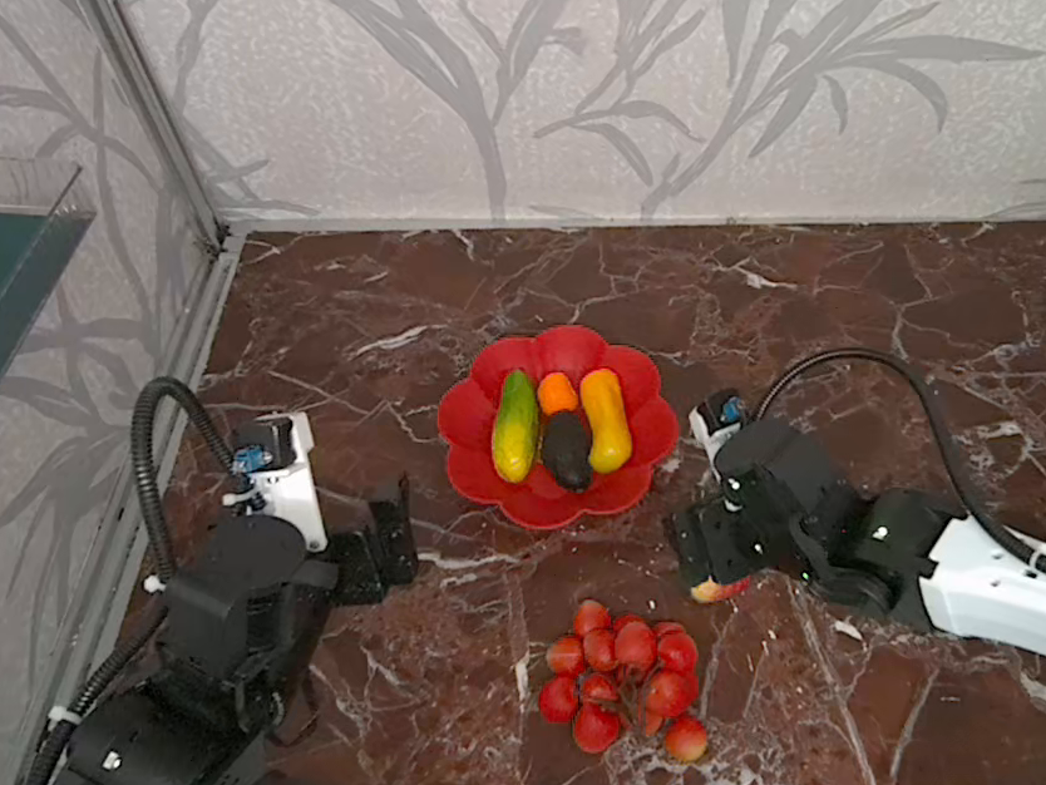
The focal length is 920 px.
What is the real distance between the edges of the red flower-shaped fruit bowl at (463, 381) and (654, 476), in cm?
23.7
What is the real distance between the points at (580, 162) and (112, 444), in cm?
64.9
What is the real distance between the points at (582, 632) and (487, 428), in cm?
24.5
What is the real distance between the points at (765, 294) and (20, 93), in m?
0.84
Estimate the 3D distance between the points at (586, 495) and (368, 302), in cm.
39.5
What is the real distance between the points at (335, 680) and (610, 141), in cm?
69.5
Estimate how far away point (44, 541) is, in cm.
93.1
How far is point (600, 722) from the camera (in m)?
0.80
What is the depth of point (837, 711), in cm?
84.6
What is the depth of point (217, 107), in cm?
112.6
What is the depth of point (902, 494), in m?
0.62
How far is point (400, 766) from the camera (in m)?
0.81
